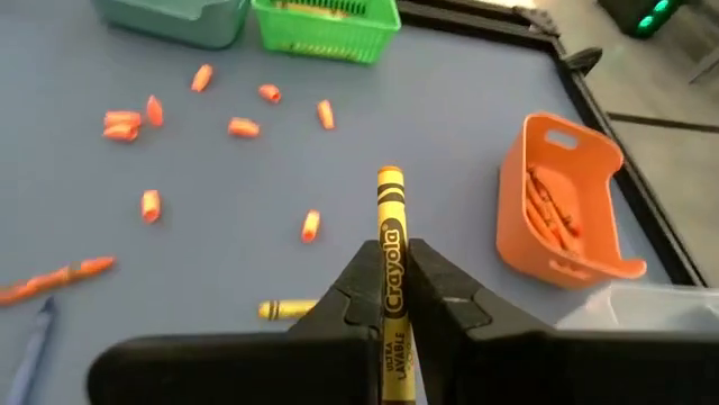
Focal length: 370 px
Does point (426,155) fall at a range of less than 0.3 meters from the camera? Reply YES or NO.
NO.
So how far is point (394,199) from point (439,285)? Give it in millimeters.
Approx. 42 millimeters.
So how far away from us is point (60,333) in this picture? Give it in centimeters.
Approx. 21.6 centimeters.
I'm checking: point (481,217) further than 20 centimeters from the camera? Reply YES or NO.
YES.
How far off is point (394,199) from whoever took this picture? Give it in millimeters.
Approx. 113 millimeters.
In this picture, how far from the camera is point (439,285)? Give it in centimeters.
Approx. 7.6 centimeters.
